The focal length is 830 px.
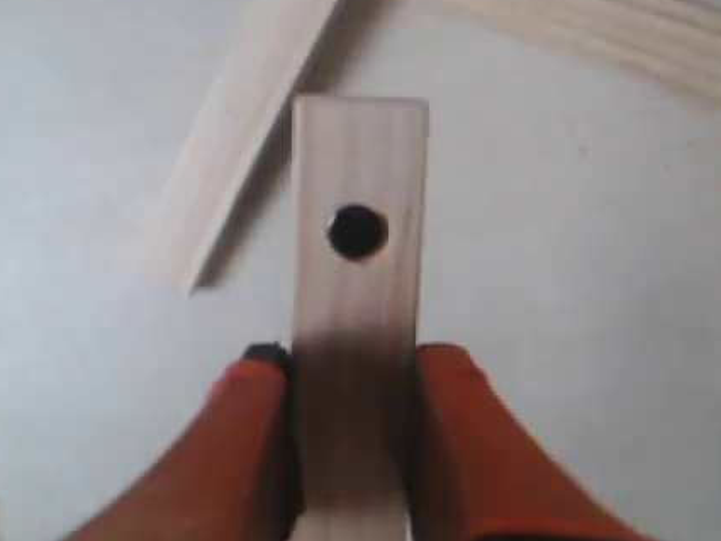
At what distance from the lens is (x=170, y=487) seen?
80 mm

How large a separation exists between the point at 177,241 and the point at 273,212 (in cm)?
2.4

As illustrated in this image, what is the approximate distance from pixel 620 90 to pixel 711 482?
8.8 centimetres

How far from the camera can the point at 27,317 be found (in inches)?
8.79

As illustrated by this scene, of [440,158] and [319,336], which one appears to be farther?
[440,158]

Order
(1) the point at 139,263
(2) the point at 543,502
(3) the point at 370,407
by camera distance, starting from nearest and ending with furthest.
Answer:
1. (2) the point at 543,502
2. (3) the point at 370,407
3. (1) the point at 139,263

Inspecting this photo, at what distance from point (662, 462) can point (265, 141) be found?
0.114 m

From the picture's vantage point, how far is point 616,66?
17.4 cm

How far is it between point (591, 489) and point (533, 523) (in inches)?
5.18

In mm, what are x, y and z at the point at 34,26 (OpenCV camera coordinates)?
(-83, -63, 210)

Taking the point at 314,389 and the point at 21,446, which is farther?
the point at 21,446

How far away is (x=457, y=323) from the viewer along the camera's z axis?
19.8 centimetres

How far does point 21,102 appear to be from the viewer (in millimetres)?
214

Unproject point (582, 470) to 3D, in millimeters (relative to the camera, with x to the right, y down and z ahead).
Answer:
(50, 45, 196)

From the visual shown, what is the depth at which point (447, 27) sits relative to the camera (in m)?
0.187

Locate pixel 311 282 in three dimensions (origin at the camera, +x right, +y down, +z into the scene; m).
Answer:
(-0.006, 0.001, 0.105)

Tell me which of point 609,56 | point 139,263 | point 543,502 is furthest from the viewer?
point 139,263

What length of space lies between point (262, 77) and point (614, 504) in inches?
4.92

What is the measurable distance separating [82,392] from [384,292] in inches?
5.64

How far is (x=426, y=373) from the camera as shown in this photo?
0.106m

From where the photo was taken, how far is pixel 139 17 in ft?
0.667

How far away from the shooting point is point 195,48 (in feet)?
0.661

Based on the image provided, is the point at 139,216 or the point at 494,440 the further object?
the point at 139,216
